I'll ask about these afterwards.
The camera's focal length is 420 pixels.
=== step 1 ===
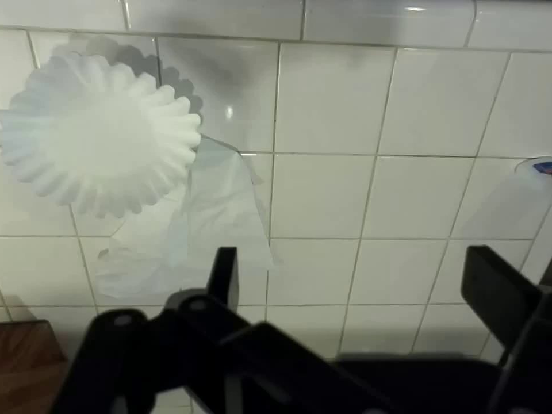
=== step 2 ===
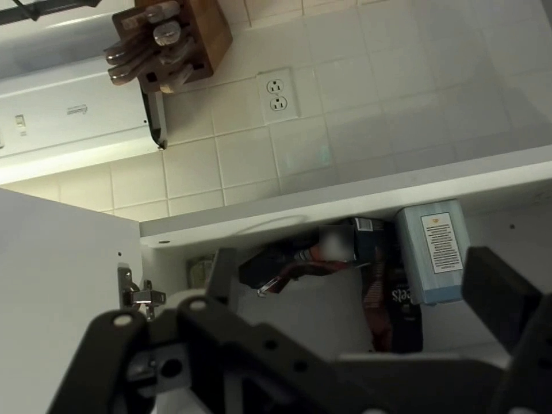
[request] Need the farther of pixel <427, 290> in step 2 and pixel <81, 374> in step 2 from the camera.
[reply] pixel <427, 290> in step 2
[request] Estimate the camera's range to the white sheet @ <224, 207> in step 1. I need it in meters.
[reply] 0.476 metres
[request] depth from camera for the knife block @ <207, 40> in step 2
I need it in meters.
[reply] 0.648 metres
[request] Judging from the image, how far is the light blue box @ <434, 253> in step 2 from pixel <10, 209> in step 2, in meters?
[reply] 0.497 metres
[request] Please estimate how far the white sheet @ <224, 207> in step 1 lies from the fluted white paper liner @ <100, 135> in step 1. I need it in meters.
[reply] 0.153 metres
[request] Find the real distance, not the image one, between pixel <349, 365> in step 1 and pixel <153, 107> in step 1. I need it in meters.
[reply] 0.332 metres
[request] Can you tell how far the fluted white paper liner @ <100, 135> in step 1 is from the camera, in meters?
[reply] 0.384 metres
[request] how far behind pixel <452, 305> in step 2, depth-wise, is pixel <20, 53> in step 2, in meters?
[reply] 0.122 metres
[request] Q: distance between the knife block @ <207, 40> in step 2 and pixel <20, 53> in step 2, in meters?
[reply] 0.468 metres
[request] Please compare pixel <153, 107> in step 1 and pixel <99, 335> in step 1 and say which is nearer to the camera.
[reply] pixel <99, 335> in step 1
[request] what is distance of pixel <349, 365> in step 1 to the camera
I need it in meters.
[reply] 0.090 metres
